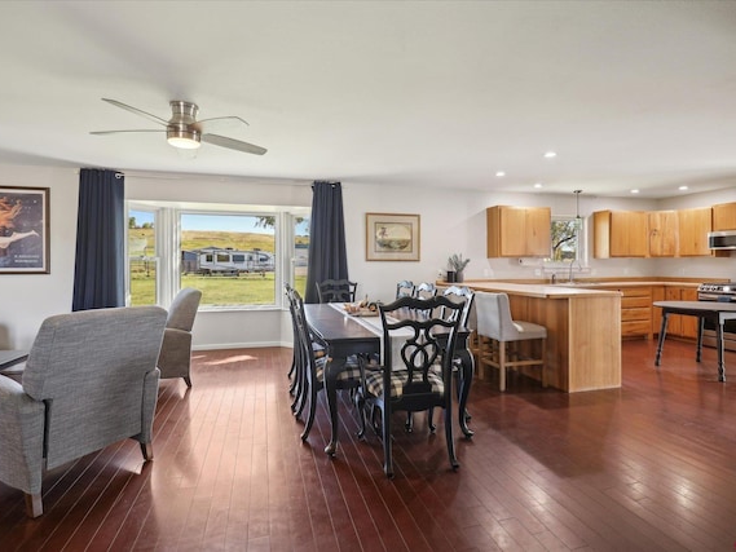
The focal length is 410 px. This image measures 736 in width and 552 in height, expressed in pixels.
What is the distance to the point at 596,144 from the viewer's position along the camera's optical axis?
12.7 ft

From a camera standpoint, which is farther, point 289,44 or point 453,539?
point 289,44

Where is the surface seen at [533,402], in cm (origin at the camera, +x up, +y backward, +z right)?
(-108, -349, 141)

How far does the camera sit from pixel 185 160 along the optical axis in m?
4.57

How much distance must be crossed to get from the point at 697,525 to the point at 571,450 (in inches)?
30.5

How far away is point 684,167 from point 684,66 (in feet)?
10.1

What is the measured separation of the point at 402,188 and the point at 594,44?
3.97 m

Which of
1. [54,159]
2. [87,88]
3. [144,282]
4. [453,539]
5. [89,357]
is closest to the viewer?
[453,539]

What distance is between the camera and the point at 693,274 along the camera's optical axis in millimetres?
6552

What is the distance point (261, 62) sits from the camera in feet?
7.71

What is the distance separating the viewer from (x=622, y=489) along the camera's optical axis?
2.11 meters

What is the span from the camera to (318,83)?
103 inches

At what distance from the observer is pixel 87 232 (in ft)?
15.7

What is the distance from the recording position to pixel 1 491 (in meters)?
2.19

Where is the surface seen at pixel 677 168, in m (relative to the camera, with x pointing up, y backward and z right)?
(1.28, -4.86, 3.69)

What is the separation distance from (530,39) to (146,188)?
4.69 meters

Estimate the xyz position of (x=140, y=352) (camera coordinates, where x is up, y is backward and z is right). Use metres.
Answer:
(-0.43, -2.32, -1.27)

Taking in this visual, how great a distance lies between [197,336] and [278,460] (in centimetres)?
358

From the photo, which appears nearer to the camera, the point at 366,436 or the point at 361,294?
the point at 366,436

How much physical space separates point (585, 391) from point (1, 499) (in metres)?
4.18

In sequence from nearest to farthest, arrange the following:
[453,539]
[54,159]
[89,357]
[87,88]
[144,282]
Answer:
1. [453,539]
2. [89,357]
3. [87,88]
4. [54,159]
5. [144,282]

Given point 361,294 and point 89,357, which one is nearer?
point 89,357

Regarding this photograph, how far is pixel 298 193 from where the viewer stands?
565 cm
